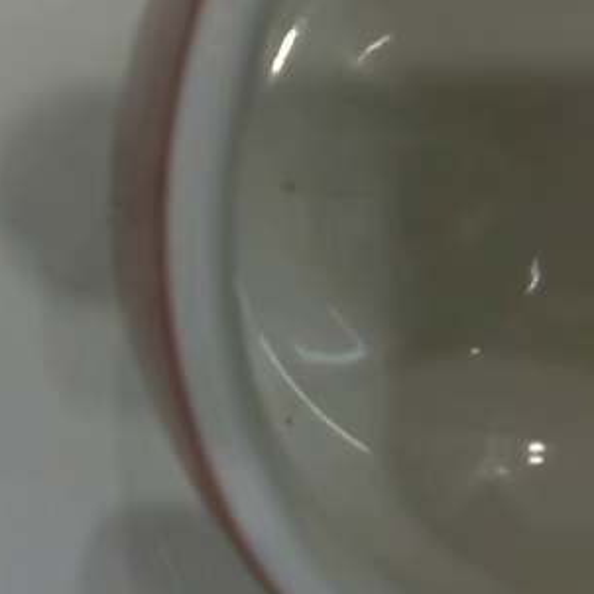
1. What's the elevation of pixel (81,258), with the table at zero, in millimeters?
roughly 0 mm
